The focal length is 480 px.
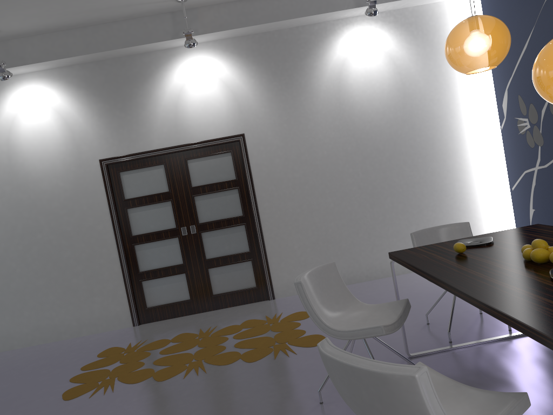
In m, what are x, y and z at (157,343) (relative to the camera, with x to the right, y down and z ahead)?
(-1.23, 1.41, 4.96)

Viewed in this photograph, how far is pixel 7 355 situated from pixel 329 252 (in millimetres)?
3981

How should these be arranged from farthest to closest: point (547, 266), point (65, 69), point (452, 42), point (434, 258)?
point (65, 69), point (434, 258), point (452, 42), point (547, 266)

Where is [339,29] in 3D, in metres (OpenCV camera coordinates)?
(0.76, -2.14, 5.77)

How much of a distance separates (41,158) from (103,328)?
7.14 feet

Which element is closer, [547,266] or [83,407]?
[547,266]

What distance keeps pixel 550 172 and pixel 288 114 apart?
2.89 metres

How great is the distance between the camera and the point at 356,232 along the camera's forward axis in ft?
19.4

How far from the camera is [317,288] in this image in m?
3.20

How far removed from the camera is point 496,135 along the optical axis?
5.92 m

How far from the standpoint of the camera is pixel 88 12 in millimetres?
4964

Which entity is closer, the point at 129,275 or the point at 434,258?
the point at 434,258

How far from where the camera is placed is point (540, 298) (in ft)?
6.34

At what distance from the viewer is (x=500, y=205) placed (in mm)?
5963

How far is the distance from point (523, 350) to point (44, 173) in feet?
17.2

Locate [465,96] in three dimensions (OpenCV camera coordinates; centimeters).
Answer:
(232, -136, 588)

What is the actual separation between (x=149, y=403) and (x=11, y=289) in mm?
3207

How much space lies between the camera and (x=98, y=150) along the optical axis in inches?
225

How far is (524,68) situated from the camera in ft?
16.2

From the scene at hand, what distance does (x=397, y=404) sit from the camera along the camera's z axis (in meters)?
1.51

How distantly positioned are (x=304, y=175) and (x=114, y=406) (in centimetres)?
332

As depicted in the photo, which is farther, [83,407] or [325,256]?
[325,256]

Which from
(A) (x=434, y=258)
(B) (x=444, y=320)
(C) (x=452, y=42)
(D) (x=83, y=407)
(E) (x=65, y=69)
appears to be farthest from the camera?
(E) (x=65, y=69)
